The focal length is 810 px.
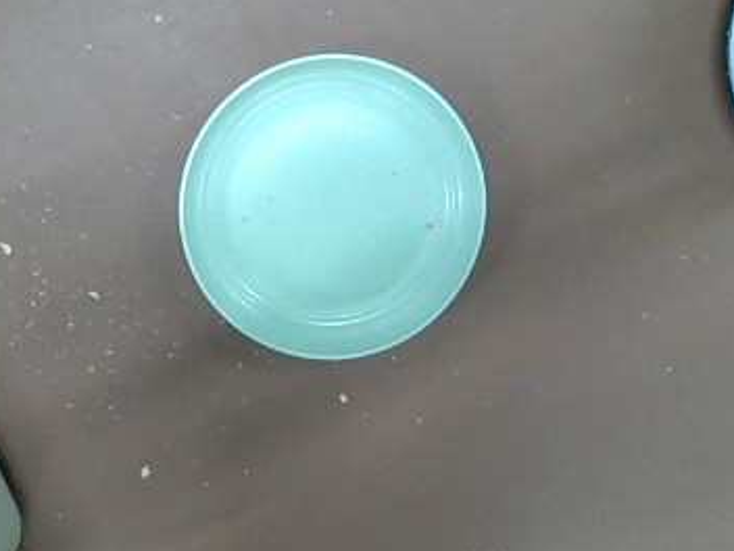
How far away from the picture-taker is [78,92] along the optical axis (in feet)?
1.640

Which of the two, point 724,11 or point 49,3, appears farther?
point 724,11

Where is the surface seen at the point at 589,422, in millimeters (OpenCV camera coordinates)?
(159, 106, 605)

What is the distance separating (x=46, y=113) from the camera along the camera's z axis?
0.500 m

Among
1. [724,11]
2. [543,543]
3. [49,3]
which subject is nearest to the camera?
[49,3]

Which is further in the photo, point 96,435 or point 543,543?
point 543,543

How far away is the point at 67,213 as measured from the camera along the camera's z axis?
0.516 metres

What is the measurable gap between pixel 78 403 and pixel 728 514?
19.29 inches

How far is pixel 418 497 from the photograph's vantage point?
60.0 cm

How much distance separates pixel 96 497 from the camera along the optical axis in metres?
0.563

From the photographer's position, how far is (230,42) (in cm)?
50.8

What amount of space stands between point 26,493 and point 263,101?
0.323 m

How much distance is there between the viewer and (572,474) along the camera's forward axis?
613mm

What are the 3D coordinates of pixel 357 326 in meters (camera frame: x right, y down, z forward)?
(-0.008, 0.034, 0.551)

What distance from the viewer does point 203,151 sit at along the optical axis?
19.86 inches

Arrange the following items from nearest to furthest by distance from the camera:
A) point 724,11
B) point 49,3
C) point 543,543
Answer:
point 49,3
point 724,11
point 543,543

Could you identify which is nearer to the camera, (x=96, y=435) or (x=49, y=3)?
(x=49, y=3)

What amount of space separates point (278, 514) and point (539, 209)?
285 millimetres

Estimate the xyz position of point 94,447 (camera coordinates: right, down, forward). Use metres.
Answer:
(-0.192, 0.122, 0.555)

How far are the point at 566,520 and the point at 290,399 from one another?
22.9 centimetres

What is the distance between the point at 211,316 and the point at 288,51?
7.22 inches

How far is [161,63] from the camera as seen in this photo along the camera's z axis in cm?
50.4

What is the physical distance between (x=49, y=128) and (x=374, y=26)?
220 millimetres
